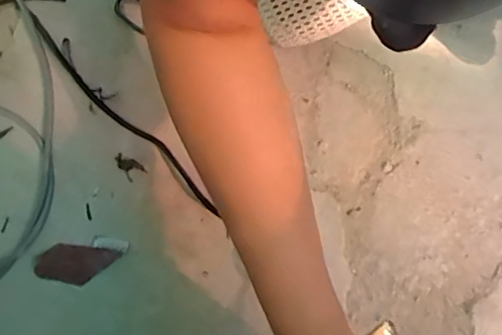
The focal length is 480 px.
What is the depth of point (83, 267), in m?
0.463
